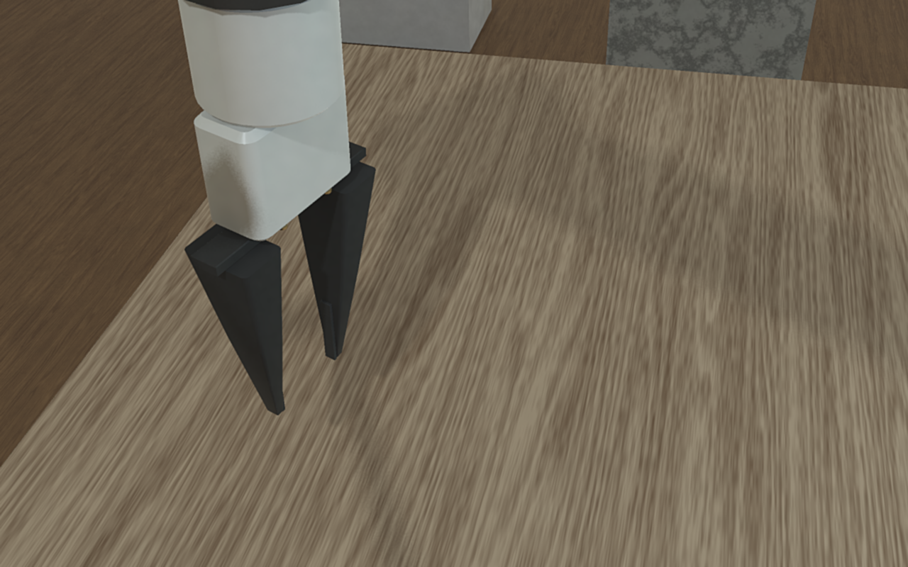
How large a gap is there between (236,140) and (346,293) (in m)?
0.151

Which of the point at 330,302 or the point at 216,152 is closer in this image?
the point at 216,152

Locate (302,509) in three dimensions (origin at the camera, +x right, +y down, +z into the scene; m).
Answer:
(-0.093, 0.140, 0.651)

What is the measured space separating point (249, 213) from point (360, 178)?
0.261 feet

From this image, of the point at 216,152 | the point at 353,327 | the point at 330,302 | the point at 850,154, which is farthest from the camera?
the point at 850,154

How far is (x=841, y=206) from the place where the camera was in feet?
2.935

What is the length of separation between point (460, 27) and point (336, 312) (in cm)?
226.4

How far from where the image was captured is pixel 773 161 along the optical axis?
3.132 ft

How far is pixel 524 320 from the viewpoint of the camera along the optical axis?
78.9 cm

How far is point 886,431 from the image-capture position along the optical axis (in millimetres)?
689

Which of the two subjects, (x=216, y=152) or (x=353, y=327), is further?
(x=353, y=327)

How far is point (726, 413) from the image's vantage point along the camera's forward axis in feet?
2.316

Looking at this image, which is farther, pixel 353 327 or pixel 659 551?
pixel 353 327

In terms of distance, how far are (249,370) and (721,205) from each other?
496 millimetres

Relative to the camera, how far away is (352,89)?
108.7 cm

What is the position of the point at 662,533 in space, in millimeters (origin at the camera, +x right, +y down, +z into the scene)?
(124, 149, 629)

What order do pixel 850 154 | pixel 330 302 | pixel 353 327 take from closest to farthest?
pixel 330 302
pixel 353 327
pixel 850 154

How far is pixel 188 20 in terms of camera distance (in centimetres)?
42.8

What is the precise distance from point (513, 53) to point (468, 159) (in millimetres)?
1875

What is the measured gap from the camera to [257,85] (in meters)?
0.434

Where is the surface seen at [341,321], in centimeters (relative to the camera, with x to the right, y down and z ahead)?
(-6.3, 2.1, 59.2)

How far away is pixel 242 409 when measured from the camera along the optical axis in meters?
0.722

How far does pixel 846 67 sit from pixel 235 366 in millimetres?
2300
